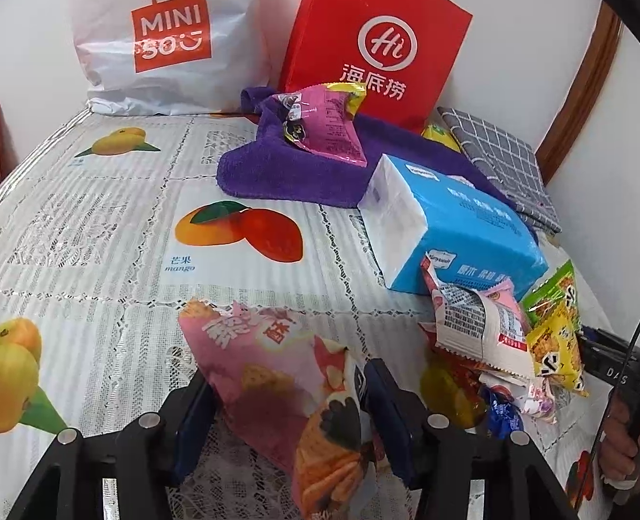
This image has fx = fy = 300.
Of the two, the spot at (310, 195) and the spot at (459, 492), the farther is the spot at (310, 195).
The distance from the camera to the spot at (204, 146) is 0.25 metres.
The spot at (223, 481) lies at roughly 0.08 metres from the camera.
The depth of the spot at (116, 136) is 0.23 metres.
A straight line from the spot at (204, 146) to the spot at (310, 195) would be 0.12 metres long.
The camera sees the spot at (223, 403) at a depth of 0.09 metres.
